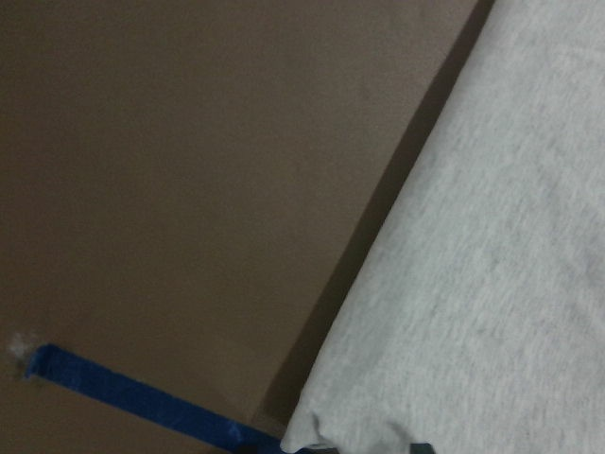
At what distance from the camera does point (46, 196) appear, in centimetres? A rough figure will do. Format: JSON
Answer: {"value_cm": 13}
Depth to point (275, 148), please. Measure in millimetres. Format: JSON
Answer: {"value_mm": 154}
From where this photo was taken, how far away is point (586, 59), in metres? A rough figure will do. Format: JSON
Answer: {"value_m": 0.20}
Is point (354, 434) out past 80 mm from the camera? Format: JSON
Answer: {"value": true}
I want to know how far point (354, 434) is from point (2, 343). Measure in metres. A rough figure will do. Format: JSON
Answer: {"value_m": 0.12}
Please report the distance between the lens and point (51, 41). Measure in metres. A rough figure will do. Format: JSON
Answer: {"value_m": 0.13}
